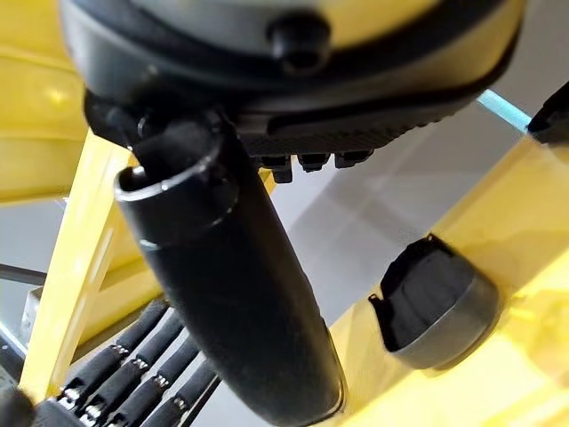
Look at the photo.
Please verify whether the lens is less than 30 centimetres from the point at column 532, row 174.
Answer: no
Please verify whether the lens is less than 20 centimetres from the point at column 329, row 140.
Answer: yes
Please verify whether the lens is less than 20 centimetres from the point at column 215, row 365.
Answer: yes
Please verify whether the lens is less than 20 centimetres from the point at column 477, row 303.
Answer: no
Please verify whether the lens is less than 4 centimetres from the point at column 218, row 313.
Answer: no
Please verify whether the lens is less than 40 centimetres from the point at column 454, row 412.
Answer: yes
